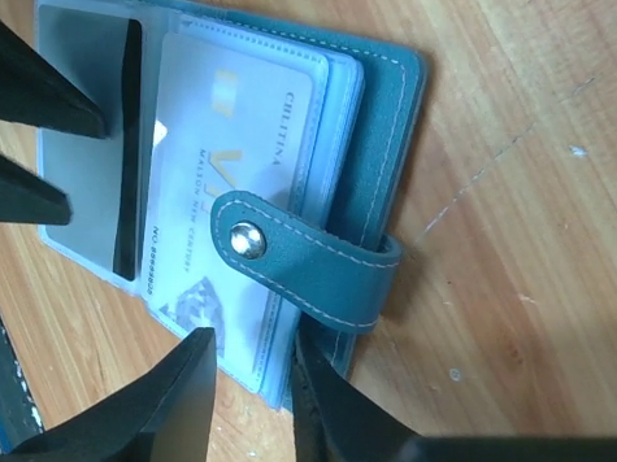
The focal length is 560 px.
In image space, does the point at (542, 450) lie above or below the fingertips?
below
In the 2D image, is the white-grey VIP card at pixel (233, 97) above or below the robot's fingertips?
above
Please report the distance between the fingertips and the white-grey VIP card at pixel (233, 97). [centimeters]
about 6.3 centimeters
